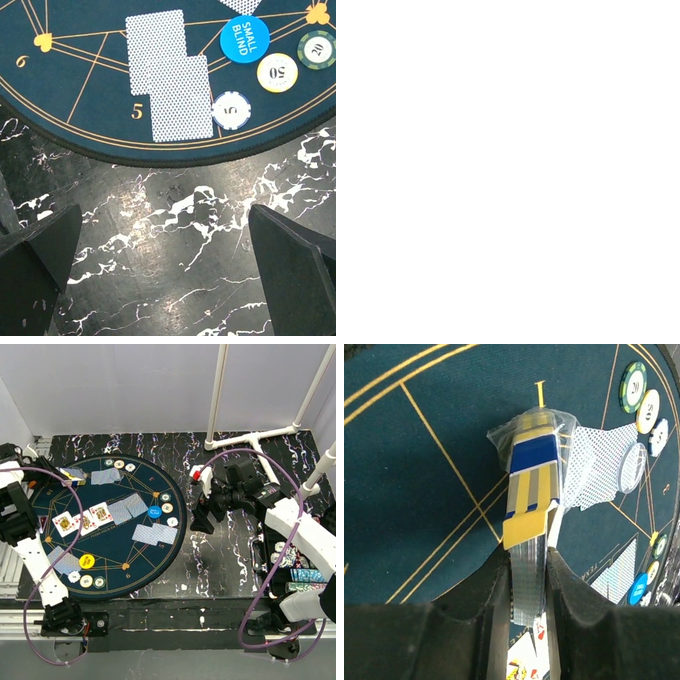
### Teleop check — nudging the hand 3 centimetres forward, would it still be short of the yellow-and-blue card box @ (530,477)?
nope

